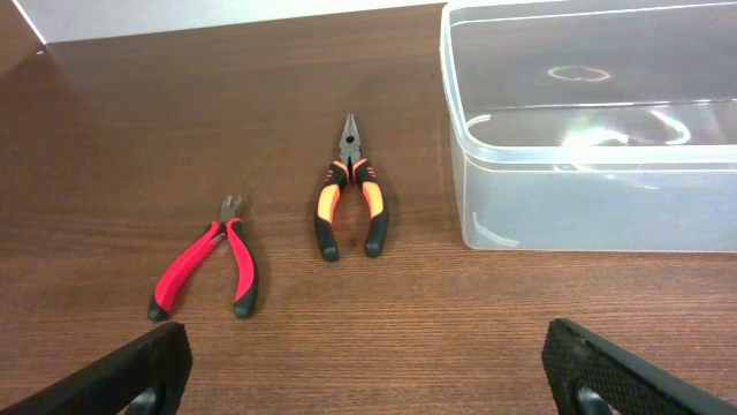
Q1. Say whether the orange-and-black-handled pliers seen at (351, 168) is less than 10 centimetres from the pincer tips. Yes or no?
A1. no

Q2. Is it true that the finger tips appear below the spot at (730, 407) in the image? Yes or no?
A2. no

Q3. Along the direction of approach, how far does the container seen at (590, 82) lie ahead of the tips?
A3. approximately 26.5 centimetres

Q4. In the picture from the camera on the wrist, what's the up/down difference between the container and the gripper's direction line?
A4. up: 2.9 centimetres

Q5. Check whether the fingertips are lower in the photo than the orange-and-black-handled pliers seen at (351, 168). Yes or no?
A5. yes

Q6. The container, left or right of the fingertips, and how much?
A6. right: 19.0 centimetres

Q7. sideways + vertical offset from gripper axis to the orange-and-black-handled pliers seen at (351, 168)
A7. left: 1.5 centimetres and down: 3.6 centimetres

